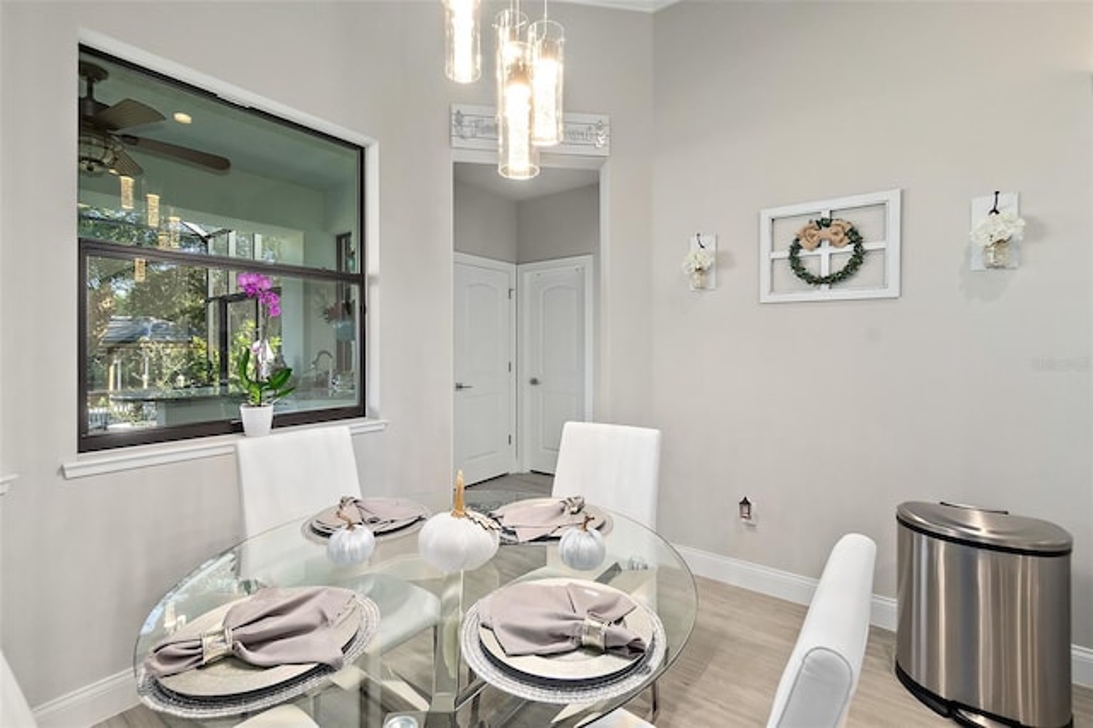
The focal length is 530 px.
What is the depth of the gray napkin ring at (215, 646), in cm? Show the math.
Opposite edges: (216, 628), (216, 661)
Actual size ≈ 6.1 cm
Size in the image = 661 − 628 = 33 px
Distance = focal length × actual size / size in the image = 530 × 6.1 / 33 = 98.0 cm
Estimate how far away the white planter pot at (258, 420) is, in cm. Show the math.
Opposite edges: (240, 414), (273, 414)
Actual size ≈ 14.4 cm
Size in the image = 273 − 240 = 33 px
Distance = focal length × actual size / size in the image = 530 × 14.4 / 33 = 231.3 cm
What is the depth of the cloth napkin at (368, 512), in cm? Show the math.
Opposite edges: (313, 516), (425, 518)
Actual size ≈ 38.3 cm
Size in the image = √((425 − 313)² + (518 − 516)²) = 112 px
Distance = focal length × actual size / size in the image = 530 × 38.3 / 112 = 181.2 cm
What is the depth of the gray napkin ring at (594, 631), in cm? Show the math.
Opposite edges: (594, 619), (594, 650)
Actual size ≈ 6.1 cm
Size in the image = 650 − 619 = 31 px
Distance = focal length × actual size / size in the image = 530 × 6.1 / 31 = 104.3 cm
